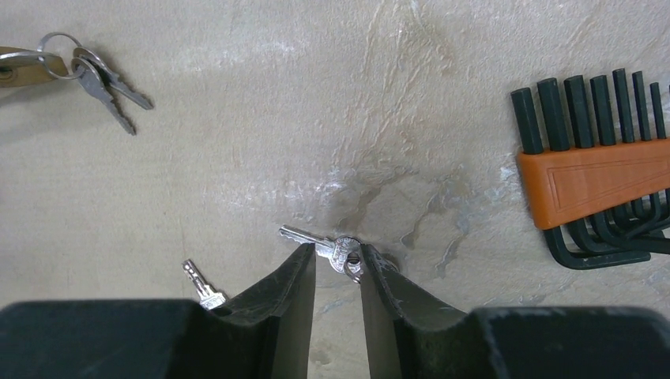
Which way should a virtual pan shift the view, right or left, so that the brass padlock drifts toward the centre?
left
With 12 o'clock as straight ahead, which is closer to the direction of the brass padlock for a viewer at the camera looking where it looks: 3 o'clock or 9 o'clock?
9 o'clock
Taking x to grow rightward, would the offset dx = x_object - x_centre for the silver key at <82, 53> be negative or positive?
negative
